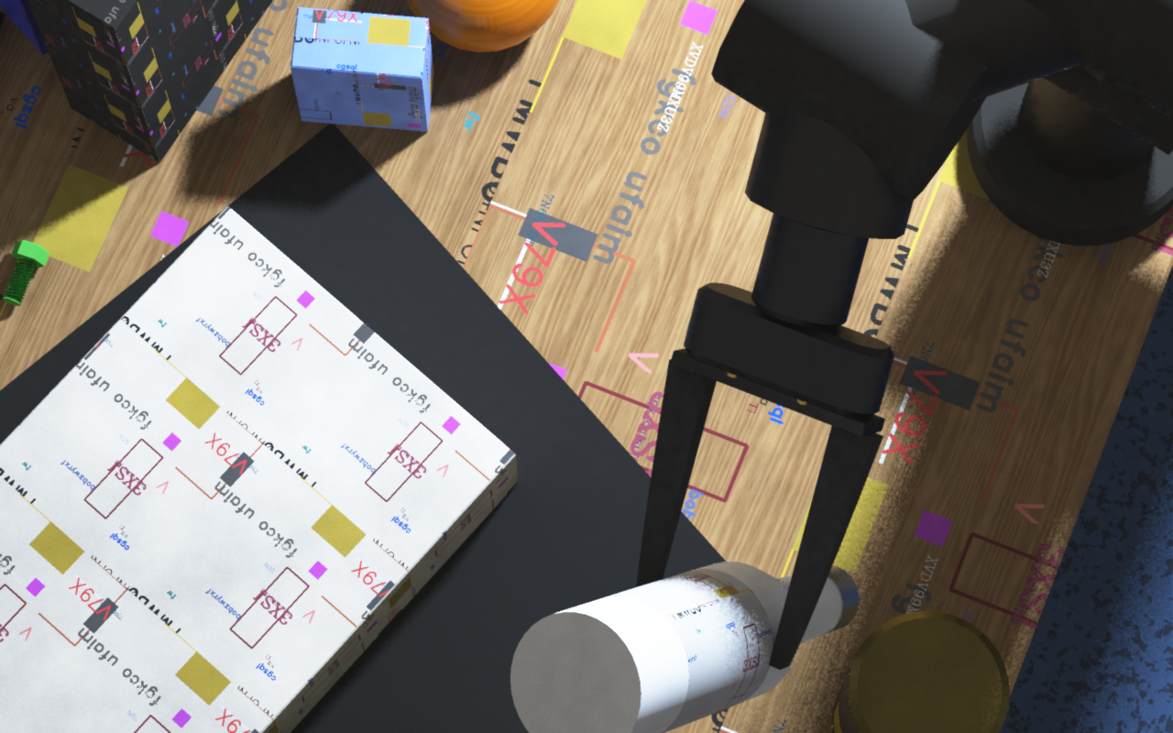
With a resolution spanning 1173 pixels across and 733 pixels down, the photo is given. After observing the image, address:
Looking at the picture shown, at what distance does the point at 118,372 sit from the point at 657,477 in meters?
0.323

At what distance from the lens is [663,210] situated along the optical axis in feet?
6.017

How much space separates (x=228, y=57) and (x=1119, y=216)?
453 mm

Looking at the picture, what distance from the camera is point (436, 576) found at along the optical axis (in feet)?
5.855

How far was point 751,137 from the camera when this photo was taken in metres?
1.844

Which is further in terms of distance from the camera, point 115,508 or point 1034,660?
point 1034,660

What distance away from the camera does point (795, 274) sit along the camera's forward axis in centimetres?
149.1

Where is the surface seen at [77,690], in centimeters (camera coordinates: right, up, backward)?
(-23.8, -15.1, -170.7)

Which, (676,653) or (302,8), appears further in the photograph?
(302,8)

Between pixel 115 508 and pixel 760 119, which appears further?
pixel 760 119

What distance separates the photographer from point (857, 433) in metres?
1.496

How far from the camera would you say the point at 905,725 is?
1657 mm

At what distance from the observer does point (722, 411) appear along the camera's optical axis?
71.15 inches

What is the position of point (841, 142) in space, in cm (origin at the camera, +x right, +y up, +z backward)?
(10.2, 9.0, -146.3)

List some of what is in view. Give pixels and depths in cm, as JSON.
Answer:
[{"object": "bolt", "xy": [24, 269], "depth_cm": 181.1}, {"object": "bottle", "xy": [663, 650], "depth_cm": 145.7}]

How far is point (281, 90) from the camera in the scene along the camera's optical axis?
184.9 centimetres

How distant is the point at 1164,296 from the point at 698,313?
99.4cm

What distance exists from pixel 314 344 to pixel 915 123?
412 mm
